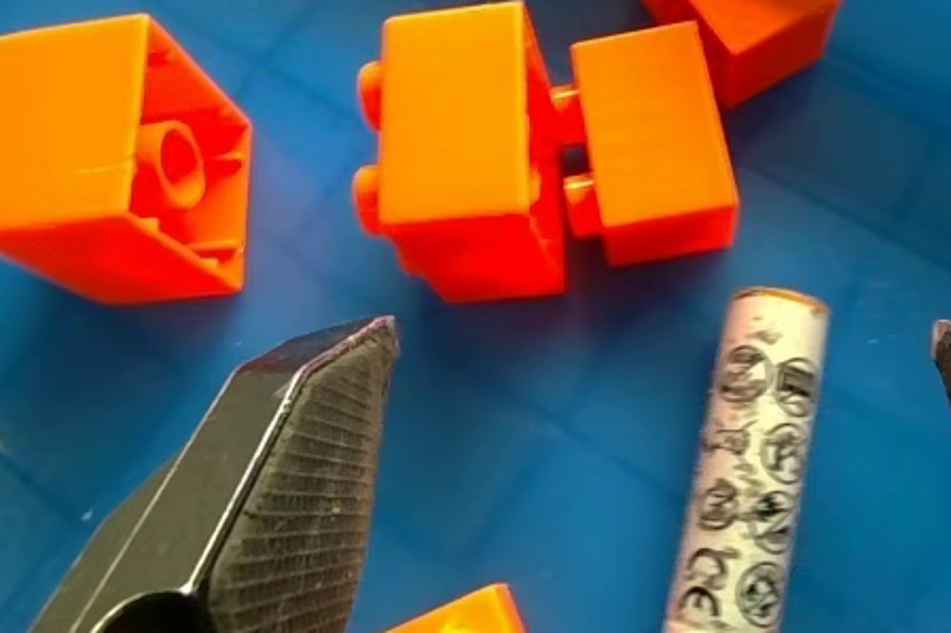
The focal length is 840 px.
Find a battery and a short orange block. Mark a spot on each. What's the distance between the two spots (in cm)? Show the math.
Battery: at (727, 602), depth ~ 10.6 cm
Short orange block: at (81, 149), depth ~ 11.5 cm
Offset across the image ~ 10.6 cm
Depth offset = 11.5 - 10.6 = 0.9 cm
Distance = sqrt(offset across the image**2 + depth offset**2) = sqrt(10.6**2 + 0.9**2) = 10.6 cm
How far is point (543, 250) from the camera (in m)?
0.12
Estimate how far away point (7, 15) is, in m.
0.17
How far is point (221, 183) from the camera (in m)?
0.15
